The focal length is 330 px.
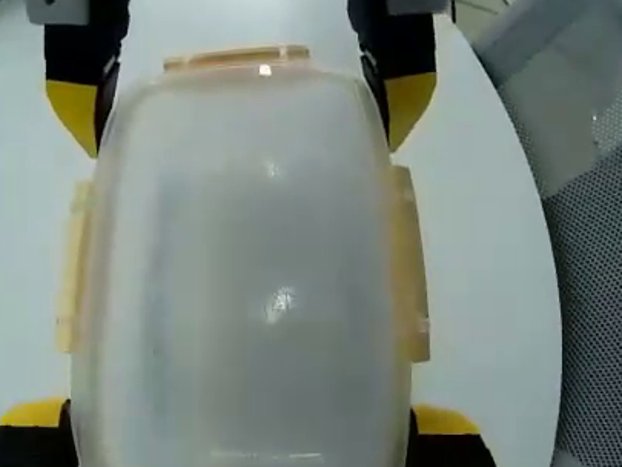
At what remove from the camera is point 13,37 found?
24.4 cm

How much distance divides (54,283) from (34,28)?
14.90 inches

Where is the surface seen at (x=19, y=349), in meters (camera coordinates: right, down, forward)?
(-0.184, 0.074, 0.136)

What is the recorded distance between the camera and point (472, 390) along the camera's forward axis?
15.3 centimetres

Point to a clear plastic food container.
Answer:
(240, 291)

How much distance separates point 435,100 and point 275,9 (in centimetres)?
15.5

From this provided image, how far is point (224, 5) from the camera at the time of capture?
240 mm

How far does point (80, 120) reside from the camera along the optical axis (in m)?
0.09

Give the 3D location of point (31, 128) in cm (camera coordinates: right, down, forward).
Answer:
(-22.9, -9.8, 19.0)

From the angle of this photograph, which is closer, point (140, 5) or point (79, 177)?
point (79, 177)

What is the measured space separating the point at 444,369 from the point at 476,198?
10.5 cm

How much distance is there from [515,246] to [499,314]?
0.150 ft

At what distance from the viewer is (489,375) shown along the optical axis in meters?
0.16

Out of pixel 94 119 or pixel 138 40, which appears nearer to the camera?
pixel 94 119

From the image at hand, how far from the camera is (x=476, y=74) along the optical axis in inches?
9.14

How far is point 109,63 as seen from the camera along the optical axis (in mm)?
81

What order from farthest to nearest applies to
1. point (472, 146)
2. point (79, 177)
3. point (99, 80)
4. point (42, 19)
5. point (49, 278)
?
point (472, 146) → point (79, 177) → point (49, 278) → point (99, 80) → point (42, 19)

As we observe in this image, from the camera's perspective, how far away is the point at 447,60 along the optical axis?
0.23 m
